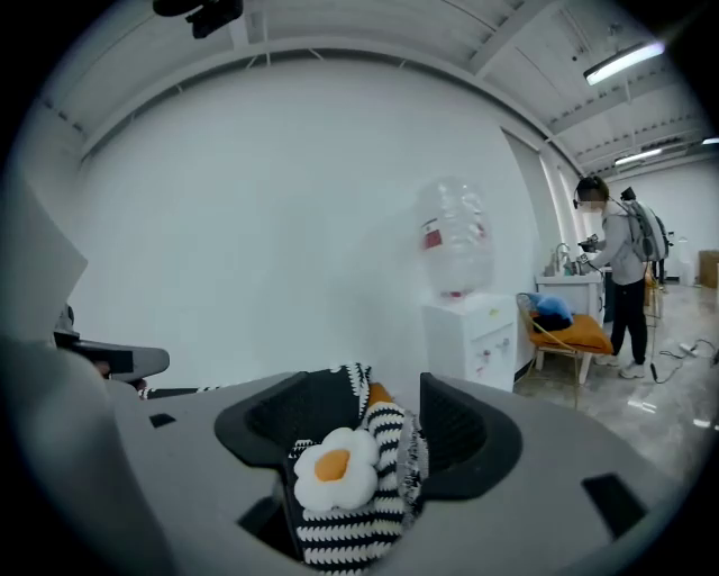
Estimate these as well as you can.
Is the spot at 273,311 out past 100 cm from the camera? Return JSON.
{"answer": false}

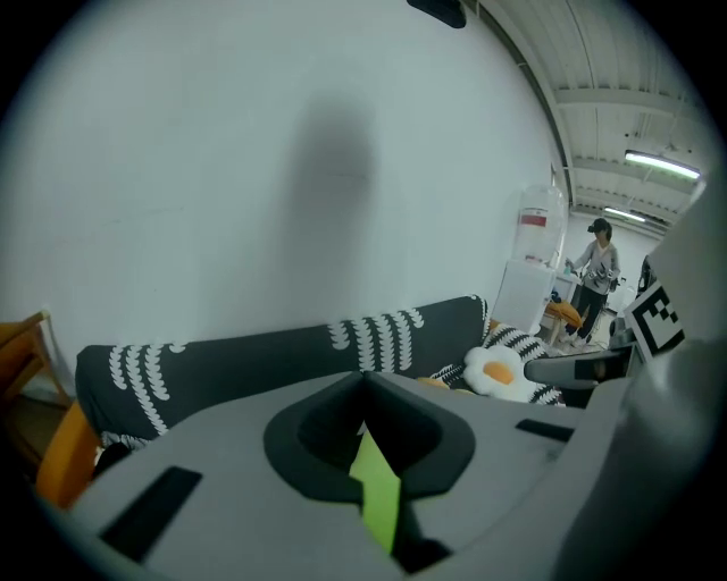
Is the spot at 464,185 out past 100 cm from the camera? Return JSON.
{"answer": false}

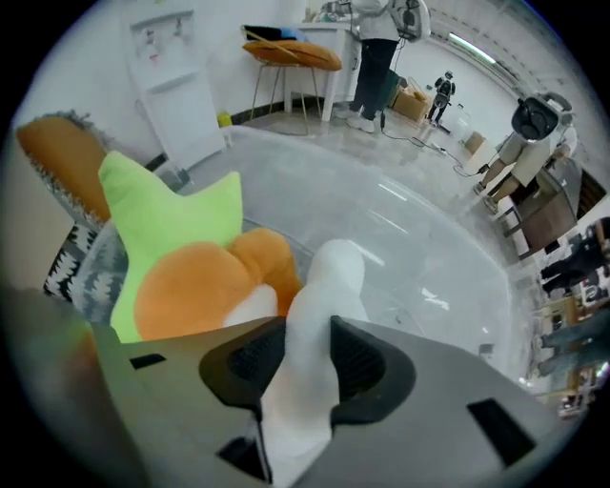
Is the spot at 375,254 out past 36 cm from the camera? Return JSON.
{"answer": true}

